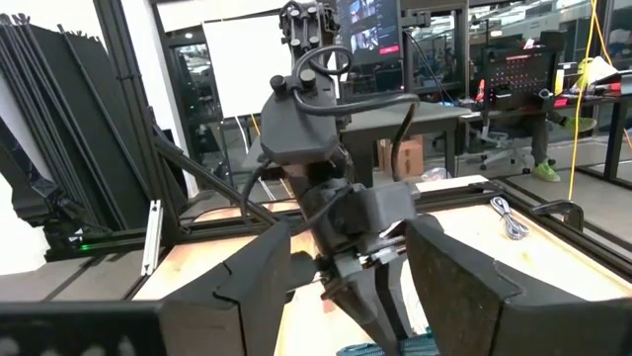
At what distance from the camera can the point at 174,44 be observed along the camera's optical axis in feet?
11.163

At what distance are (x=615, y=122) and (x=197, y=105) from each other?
4.048 m

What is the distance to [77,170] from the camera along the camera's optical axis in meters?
2.374

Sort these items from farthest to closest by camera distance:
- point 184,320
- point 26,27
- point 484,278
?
point 26,27, point 484,278, point 184,320

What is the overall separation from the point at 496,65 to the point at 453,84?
1.499 metres

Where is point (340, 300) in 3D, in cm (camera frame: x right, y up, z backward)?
(1.5, -9.6, -25.1)

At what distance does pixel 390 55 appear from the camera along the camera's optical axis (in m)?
1.090

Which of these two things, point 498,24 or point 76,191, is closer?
point 76,191

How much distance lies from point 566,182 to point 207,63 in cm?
368.1

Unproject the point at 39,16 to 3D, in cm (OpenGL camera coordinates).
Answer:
(-207.8, 118.5, -231.9)

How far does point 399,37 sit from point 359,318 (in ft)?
3.208

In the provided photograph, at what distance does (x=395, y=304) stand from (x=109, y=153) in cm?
295.3

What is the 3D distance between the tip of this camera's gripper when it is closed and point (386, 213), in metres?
0.130

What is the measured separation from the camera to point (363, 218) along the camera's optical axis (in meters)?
0.234

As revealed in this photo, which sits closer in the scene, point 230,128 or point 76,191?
point 76,191

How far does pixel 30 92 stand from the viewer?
2.206 metres

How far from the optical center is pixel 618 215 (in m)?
2.254

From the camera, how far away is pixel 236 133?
351.6cm

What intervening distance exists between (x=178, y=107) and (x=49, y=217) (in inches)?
123.10

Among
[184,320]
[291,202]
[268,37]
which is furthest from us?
[268,37]

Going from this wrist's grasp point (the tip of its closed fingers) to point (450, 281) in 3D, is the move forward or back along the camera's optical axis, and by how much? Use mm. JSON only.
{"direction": "back", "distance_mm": 34}

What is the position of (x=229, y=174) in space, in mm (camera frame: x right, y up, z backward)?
(-1011, 38, -3504)

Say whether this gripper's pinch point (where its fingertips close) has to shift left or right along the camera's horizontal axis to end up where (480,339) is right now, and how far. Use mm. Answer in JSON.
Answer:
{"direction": "right", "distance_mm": 22}

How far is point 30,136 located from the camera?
2279mm

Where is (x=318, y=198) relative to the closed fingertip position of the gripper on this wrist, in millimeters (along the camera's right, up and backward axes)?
(-13, 1, -163)

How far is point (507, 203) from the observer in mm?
669

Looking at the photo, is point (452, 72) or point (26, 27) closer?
point (26, 27)
